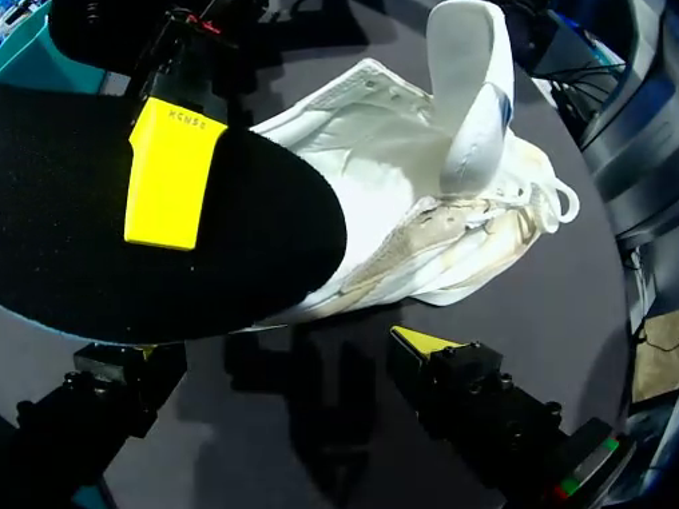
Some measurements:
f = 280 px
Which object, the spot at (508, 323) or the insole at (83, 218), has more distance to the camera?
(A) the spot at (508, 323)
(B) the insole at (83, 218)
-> A
